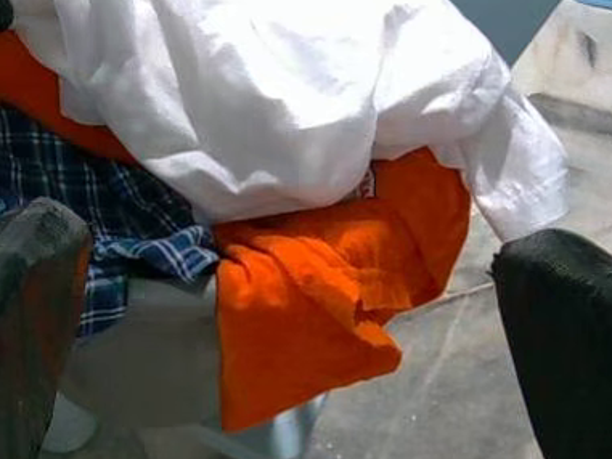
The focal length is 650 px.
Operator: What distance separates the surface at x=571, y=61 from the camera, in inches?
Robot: Around 53.6 inches.
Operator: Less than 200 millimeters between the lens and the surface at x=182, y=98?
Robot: No.
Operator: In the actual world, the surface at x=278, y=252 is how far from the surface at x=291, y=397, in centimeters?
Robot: Around 8.7 centimeters.
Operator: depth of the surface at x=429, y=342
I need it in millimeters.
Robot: Around 944 millimeters.
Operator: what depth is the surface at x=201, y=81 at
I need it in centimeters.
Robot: Around 30.2 centimeters.
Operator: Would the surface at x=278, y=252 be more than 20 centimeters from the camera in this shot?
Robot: Yes.
